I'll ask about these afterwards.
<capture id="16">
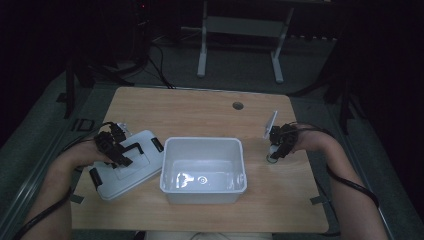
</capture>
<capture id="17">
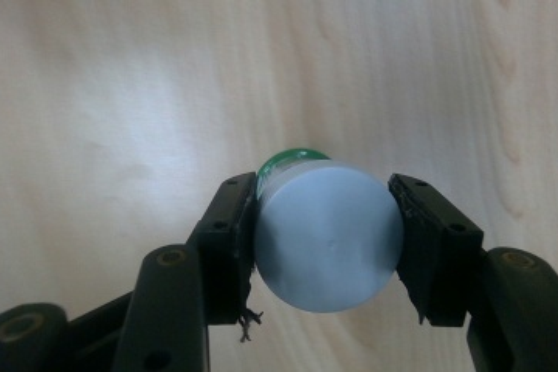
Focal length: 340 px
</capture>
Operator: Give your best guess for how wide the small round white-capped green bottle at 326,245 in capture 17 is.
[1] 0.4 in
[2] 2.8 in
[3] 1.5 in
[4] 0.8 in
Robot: 3
